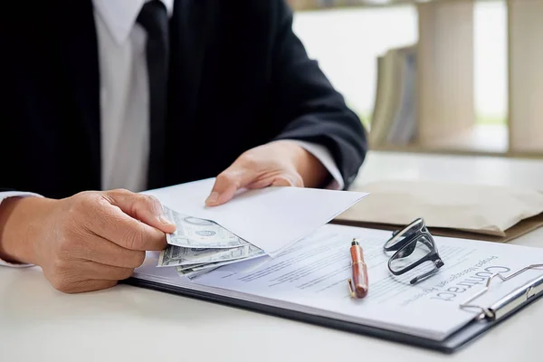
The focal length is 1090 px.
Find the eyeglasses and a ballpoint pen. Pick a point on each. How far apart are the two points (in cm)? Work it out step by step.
Eyeglasses: pixel (413, 251), depth ~ 105.6 cm
Ballpoint pen: pixel (357, 271), depth ~ 98.4 cm
Offset across the image ~ 6.1 cm
Depth offset = 105.6 - 98.4 = 7.2 cm
Total distance = sqrt(offset across the image**2 + depth offset**2) = sqrt(6.1**2 + 7.2**2) = 9.4 cm
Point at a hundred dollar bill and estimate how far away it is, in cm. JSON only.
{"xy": [204, 255], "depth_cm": 102.0}
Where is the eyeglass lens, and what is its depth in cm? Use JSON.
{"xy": [412, 254], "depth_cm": 105.3}
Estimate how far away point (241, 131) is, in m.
1.678
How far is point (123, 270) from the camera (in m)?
1.048
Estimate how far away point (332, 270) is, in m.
1.037
